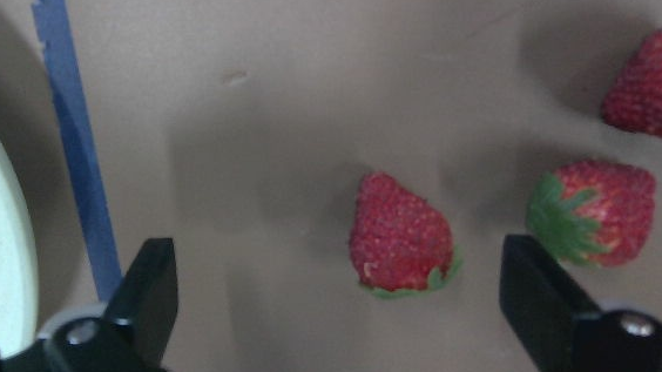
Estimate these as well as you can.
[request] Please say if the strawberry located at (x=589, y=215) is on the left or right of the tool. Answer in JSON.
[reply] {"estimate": "right"}
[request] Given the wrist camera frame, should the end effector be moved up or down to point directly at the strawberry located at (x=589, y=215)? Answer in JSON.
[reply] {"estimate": "up"}
